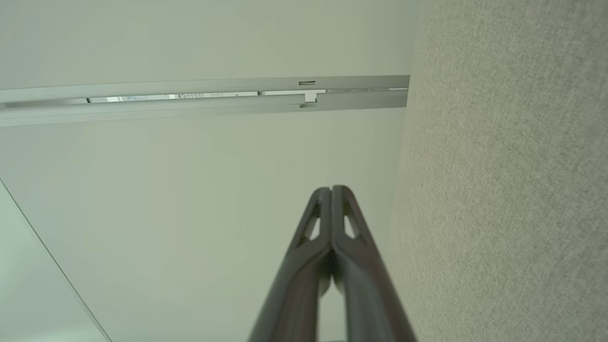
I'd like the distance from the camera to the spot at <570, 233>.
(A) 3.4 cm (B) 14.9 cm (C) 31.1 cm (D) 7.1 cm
B
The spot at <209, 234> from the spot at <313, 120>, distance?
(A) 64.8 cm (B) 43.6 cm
B
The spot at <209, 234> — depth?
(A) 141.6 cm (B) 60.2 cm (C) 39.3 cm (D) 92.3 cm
D
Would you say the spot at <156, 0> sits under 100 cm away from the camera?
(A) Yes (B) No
A
